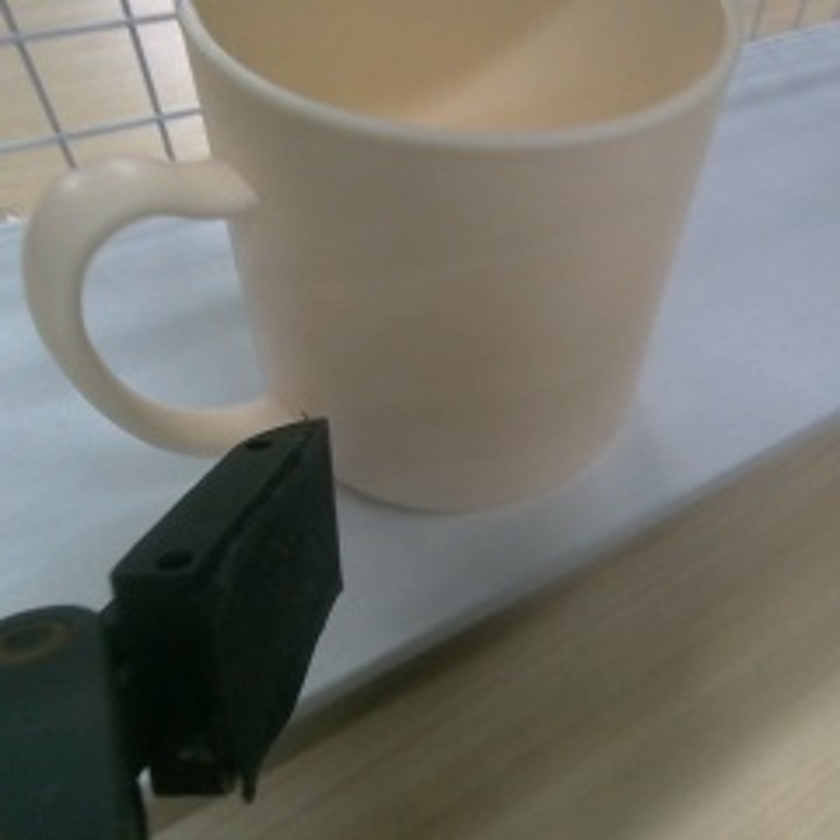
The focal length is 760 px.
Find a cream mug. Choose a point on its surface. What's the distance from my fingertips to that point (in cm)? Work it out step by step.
Where the fingertips would meet: at (583, 470), depth ≈ 11.4 cm
Cream mug: at (460, 141), depth ≈ 9.0 cm
Forward = object depth - fingertip depth = 9.0 - 11.4 = -2.4 cm
Right of the fingertips ≈ -1.6 cm
Down from the fingertips ≈ -4.1 cm
Straight-line distance = sqrt(forward^2 + right^2 + down^2) = sqrt((-2.4)^2 + (-1.6)^2 + (-4.1)^2) = 5.0 cm
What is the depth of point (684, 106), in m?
0.099
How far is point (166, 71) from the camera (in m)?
0.274
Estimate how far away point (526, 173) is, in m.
0.094
